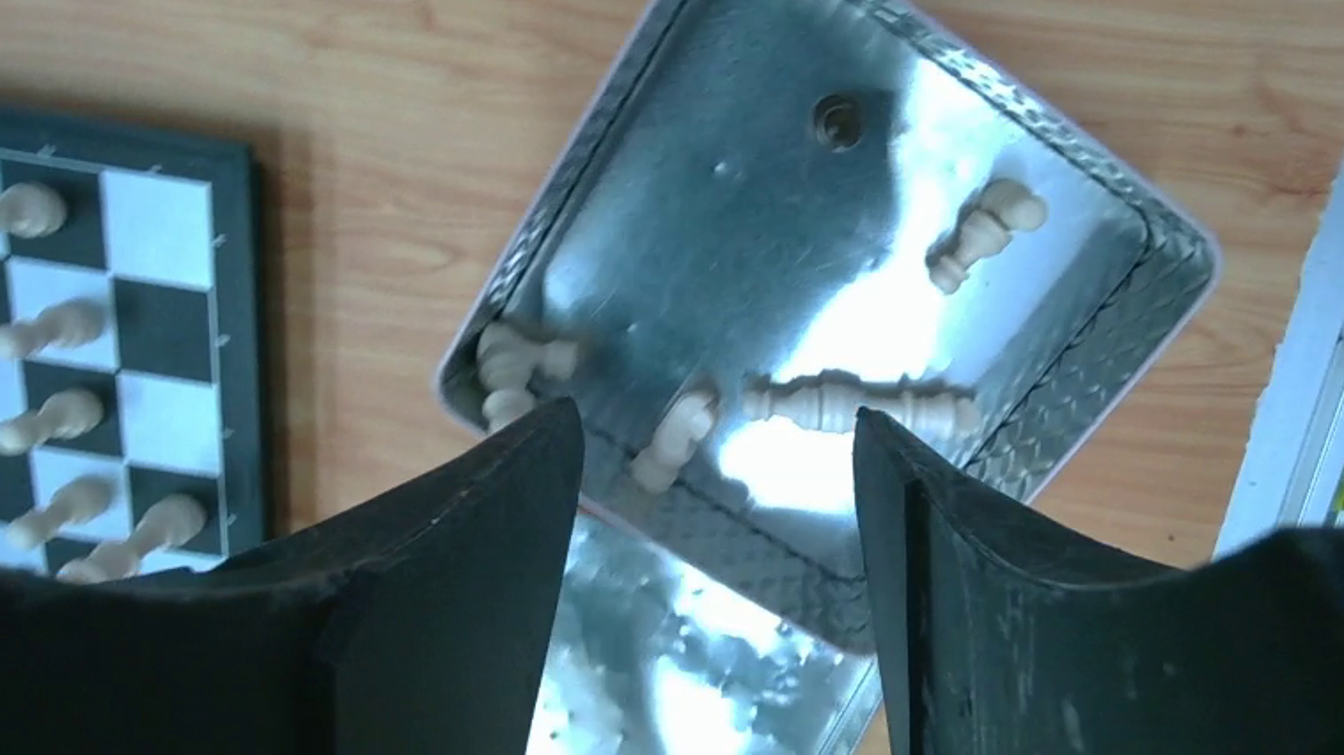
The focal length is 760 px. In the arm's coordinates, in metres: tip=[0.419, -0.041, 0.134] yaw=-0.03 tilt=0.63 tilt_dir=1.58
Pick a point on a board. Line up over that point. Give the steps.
Board: pixel (153, 250)
Where the gripper would land: (740, 290)
Offset right in the image ~ -0.198 m
Offset up in the image ~ 0.018 m
Image right, in the arm's axes = (cos(yaw), sin(yaw)) = (cos(-0.03), sin(-0.03)) = (1.000, -0.030)
Image up, in the arm's axes = (-sin(yaw), cos(yaw)) = (0.030, 1.000)
Move = offset right * image right + offset up * image up = -0.198 * (1.000, -0.030) + 0.018 * (0.030, 1.000) = (-0.197, 0.024) m
Target = tip + move = (0.419, -0.041) + (-0.197, 0.024) = (0.222, -0.017) m
Distance to move = sqrt((-0.197)**2 + 0.024**2) = 0.198 m
Lined up before the move (within 0.02 m)? 0.198 >= 0.02, so no
